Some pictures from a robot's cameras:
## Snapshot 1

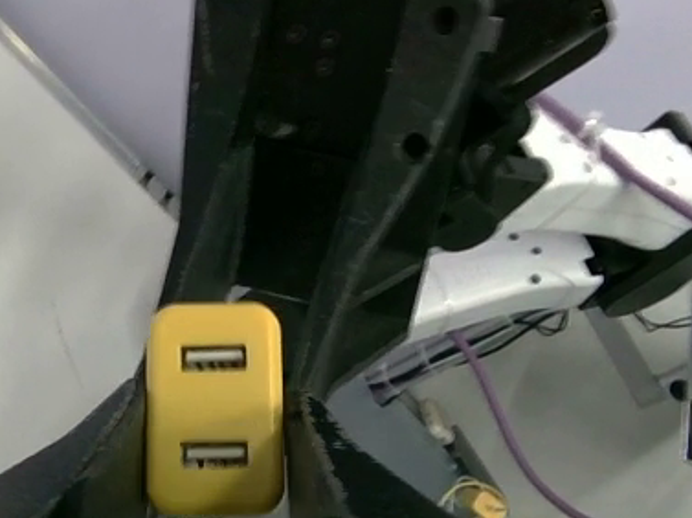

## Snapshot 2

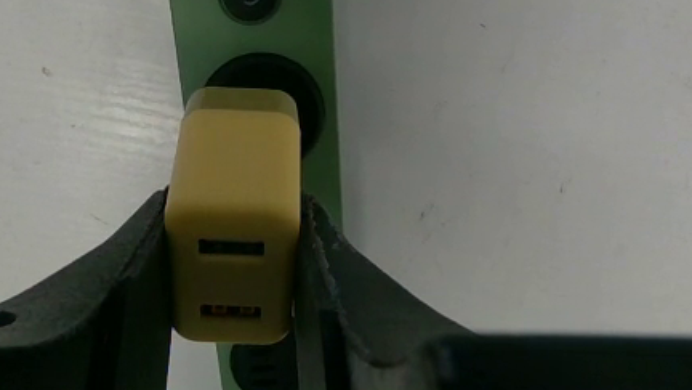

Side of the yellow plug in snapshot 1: left.
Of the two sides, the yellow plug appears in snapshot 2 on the left.
